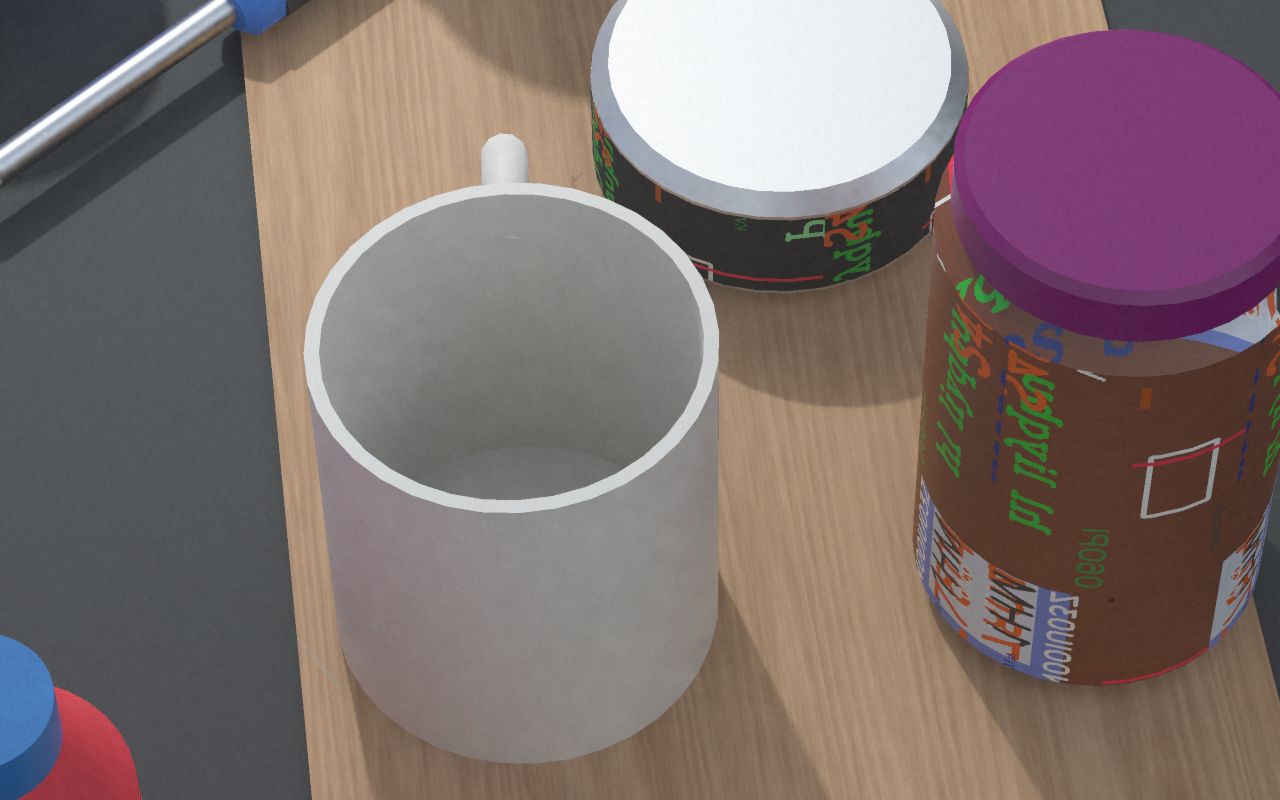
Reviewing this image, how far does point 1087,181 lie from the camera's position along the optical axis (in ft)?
2.66

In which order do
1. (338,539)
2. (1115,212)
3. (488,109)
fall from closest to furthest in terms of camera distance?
(1115,212) → (338,539) → (488,109)

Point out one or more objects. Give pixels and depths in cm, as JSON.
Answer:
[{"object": "mug", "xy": [518, 401], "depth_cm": 92.3}, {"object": "can", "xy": [779, 131], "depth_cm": 94.9}]

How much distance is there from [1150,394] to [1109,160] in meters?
0.04

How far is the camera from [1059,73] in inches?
32.61

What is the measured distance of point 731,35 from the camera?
0.97 meters

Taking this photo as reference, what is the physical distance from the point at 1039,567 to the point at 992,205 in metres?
0.09

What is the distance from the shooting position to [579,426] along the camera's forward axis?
928 mm

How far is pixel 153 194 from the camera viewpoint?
990 mm

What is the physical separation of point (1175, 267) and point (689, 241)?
0.587 ft

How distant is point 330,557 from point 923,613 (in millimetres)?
128

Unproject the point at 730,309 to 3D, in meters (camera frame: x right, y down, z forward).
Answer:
(0.020, -0.020, 0.964)

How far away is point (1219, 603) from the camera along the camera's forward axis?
888mm

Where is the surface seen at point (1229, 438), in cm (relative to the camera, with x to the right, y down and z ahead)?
(11.5, 0.7, 83.6)

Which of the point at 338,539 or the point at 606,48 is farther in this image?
the point at 606,48

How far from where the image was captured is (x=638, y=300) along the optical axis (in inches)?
34.65

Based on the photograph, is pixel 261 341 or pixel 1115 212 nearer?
pixel 1115 212

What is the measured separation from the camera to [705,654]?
2.976 feet
